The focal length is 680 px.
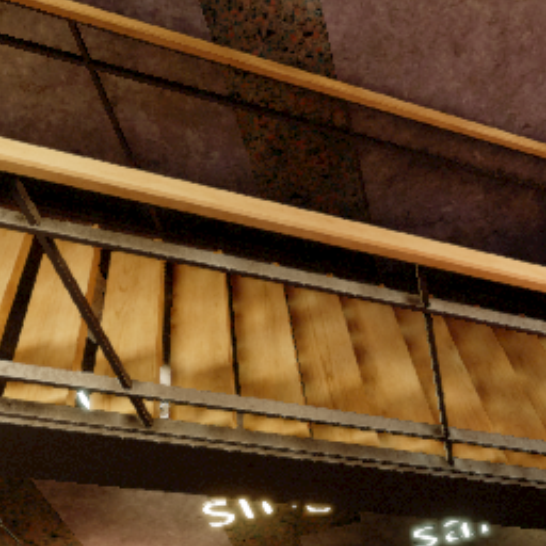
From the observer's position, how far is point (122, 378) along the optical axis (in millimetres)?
2216

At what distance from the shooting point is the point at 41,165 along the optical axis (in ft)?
5.58

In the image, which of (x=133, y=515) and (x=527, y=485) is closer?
(x=527, y=485)

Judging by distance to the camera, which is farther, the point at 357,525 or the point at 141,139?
the point at 357,525

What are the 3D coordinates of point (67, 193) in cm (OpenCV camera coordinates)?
(-100, -40, 333)

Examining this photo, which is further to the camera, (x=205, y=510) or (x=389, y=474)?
(x=205, y=510)

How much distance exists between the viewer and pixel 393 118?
3.25 m

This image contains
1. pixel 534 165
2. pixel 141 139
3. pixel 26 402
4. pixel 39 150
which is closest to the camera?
pixel 39 150

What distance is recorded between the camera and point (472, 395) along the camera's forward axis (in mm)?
3158

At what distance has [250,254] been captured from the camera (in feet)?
11.3

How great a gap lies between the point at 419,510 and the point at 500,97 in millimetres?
1935

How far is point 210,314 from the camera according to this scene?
304 cm

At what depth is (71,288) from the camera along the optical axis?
1975 millimetres

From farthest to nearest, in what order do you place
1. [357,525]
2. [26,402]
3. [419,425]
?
[357,525] → [419,425] → [26,402]

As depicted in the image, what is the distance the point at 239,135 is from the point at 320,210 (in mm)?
609

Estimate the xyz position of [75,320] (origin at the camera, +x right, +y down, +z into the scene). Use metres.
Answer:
(-0.77, 0.18, 2.71)

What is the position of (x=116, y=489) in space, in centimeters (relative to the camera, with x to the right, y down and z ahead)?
(-106, 147, 479)

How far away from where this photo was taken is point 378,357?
10.7 feet

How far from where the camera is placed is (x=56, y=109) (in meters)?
3.06

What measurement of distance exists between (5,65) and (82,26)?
379 millimetres

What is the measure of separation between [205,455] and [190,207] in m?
1.03

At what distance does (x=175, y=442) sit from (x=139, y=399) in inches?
8.2

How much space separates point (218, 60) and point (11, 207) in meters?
1.17
